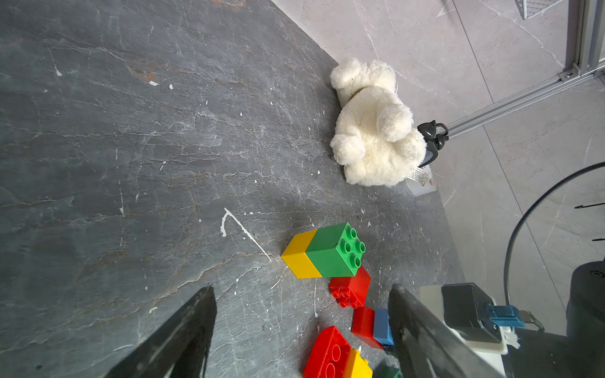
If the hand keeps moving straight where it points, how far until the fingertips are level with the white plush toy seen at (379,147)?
10.3 inches.
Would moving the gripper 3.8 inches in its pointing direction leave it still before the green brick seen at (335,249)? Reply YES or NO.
NO.
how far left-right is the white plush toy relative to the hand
4.9 inches right.
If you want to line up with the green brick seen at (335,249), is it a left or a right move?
Right.
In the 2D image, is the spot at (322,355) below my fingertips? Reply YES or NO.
YES.
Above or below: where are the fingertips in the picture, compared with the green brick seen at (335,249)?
Below.
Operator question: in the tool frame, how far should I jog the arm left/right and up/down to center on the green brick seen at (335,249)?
1.1 inches right, 1.7 inches down.
